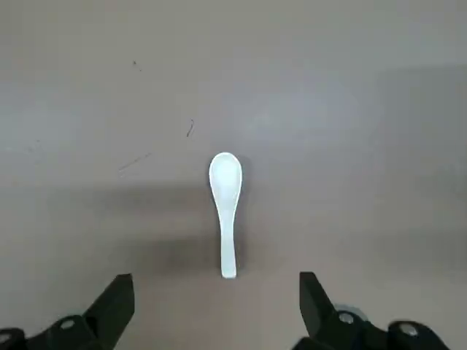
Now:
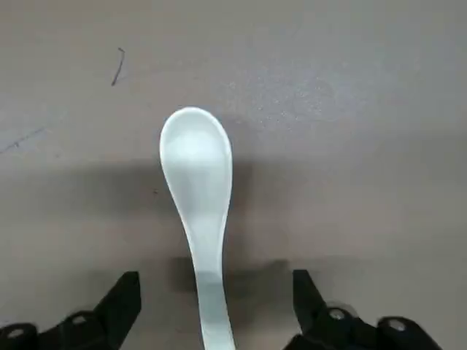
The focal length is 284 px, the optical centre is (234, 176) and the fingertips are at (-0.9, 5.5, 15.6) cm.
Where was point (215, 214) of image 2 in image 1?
[232, 206]
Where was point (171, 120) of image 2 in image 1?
[216, 158]
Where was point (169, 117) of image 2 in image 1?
[215, 156]
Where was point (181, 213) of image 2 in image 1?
[217, 204]
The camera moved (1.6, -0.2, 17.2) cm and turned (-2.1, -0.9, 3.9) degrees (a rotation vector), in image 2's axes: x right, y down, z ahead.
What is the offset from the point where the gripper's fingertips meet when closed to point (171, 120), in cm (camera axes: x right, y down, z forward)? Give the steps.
Match in image 1: (216, 158)
Lens distortion: small
With the camera's turn undone = (216, 158) rotated by (2.1, 0.9, -3.9) degrees = (219, 149)
Parallax in x = 219 - 171 = 48 px
Pixels from centre = 219 - 234 = -15 px
Depth = (focal length · move right - pixels from centre · move ahead) / parallax = (284 · 1.6 - (-15) · 17.2) / 48 = (454.4 - (-258)) / 48 = 712.4 / 48 = 14.8 cm
Right of the camera = (x - centre x) · depth / focal length = (171 - 234) · 14.8 / 284 = -3.3 cm
Down from the camera = (y - centre y) · depth / focal length = (120 - 176) · 14.8 / 284 = -2.9 cm
From the fingertips = (right, down, depth) - fingertips = (-3.3, -2.9, 14.8) - (-0.9, 5.5, 15.6) = (-2.4, -8.4, -0.8) cm
Would closing now pinch that exact spot? no
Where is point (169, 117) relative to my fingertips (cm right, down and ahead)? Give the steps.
Match in image 1: (215, 156)
Lens distortion: small
With the camera's turn undone = (215, 156) rotated by (2.1, 0.9, -3.9) degrees = (218, 147)
Parallax in x = 218 - 169 = 49 px
Pixels from centre = 218 - 234 = -16 px
Depth = (focal length · move right - pixels from centre · move ahead) / parallax = (284 · 1.6 - (-16) · 17.2) / 49 = (454.4 - (-275.2)) / 49 = 729.6 / 49 = 14.9 cm
Right of the camera = (x - centre x) · depth / focal length = (169 - 234) · 14.9 / 284 = -3.4 cm
Down from the camera = (y - centre y) · depth / focal length = (117 - 176) · 14.9 / 284 = -3.1 cm
From the fingertips = (right, down, depth) - fingertips = (-3.4, -3.1, 14.9) - (-0.9, 5.5, 15.6) = (-2.5, -8.6, -0.7) cm
Would closing now pinch that exact spot? no
